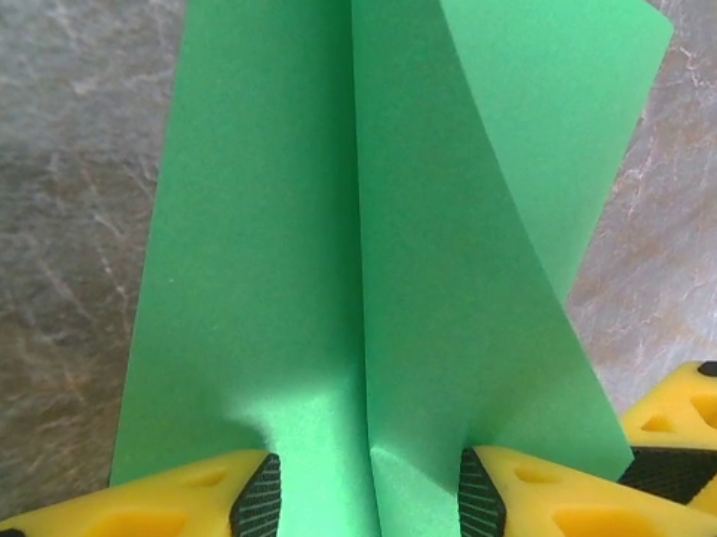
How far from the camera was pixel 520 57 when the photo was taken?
90 millimetres

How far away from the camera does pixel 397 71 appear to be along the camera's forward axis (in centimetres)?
7.5

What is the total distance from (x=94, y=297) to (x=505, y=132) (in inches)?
2.60

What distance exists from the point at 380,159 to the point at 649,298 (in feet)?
0.42

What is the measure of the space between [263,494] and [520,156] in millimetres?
68

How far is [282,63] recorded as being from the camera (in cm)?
6.7

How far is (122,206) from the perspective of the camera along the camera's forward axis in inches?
2.45

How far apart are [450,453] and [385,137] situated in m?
0.06

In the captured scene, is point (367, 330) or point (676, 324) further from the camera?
point (676, 324)

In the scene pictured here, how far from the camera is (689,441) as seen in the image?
0.10m

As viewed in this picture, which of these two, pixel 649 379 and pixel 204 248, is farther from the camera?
pixel 649 379

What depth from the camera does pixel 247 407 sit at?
8.5cm

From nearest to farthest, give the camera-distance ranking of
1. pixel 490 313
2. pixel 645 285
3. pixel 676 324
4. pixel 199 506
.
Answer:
pixel 199 506 → pixel 490 313 → pixel 645 285 → pixel 676 324

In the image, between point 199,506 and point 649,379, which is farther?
point 649,379

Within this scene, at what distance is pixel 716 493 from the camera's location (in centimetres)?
10.2

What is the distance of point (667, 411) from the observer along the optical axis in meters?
0.11

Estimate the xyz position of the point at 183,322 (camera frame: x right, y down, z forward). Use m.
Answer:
(-0.022, 0.007, 0.073)

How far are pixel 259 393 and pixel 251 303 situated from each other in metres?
0.01

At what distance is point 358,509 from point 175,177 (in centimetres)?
7.4

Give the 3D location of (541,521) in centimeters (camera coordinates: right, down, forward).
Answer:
(2.1, 2.9, 6.7)

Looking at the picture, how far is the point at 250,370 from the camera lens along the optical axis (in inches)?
3.23

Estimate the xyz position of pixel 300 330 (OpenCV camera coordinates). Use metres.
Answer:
(-0.008, 0.009, 0.085)

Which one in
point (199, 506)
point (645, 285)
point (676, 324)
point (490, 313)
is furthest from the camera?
point (676, 324)
